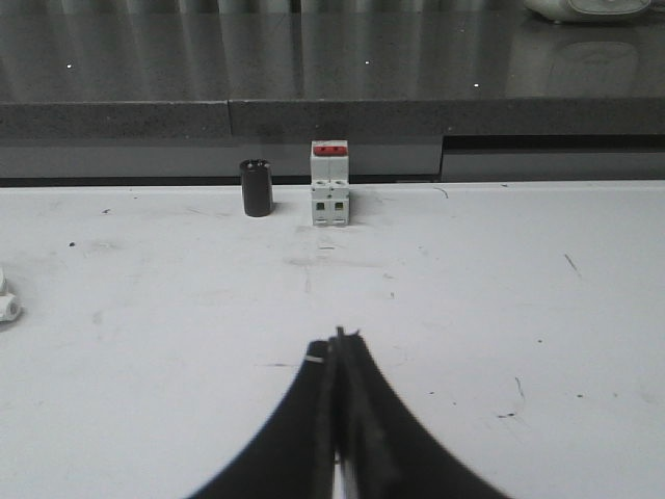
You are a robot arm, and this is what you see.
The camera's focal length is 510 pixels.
Question: Give the range difference of pixel (x=80, y=284) relative to pixel (x=99, y=467). I need it in millimetres.
Answer: 143 mm

Question: Give the range difference of pixel (x=537, y=26) relative to pixel (x=440, y=180). I need it in millimetres.
Answer: 285 mm

Question: Give the range difference of pixel (x=97, y=289) relative to pixel (x=531, y=376). I need it in millimetres.
Answer: 87 mm

Question: Estimate the camera's range to pixel (x=573, y=346). I need it in millimetres.
Answer: 351 mm

Question: Please estimate how far pixel (x=80, y=284) lies from pixel (x=531, y=376). I need it in millimetres.
Answer: 349 mm

